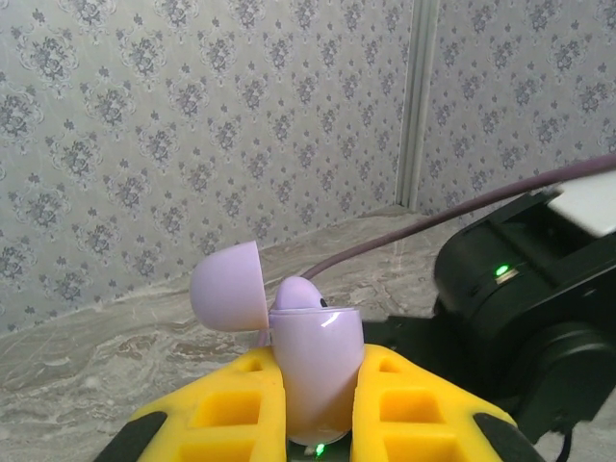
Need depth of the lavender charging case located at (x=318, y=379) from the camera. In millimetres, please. The distance between the lens and the lavender charging case located at (x=318, y=379) is 76 millimetres.
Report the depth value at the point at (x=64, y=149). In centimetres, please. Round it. From the viewpoint of this photo, the point at (x=64, y=149) is 52 centimetres away.
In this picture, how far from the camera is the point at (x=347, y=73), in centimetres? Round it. Along the camera's viewing axis, the point at (x=347, y=73) is 78 centimetres out.
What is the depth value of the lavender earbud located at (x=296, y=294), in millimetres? The lavender earbud located at (x=296, y=294) is at a depth of 87 millimetres.
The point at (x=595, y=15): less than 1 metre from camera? Yes.
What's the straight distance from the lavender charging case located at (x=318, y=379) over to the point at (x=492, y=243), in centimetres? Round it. A straight line from the lavender charging case located at (x=318, y=379) to the point at (x=492, y=243) would be 14 centimetres long.
